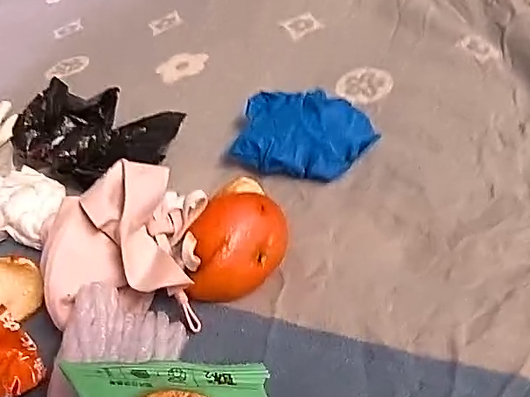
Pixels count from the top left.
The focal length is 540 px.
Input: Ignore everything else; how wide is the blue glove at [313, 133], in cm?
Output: 7.8 centimetres.
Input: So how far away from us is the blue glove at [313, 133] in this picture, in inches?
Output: 11.7 inches.
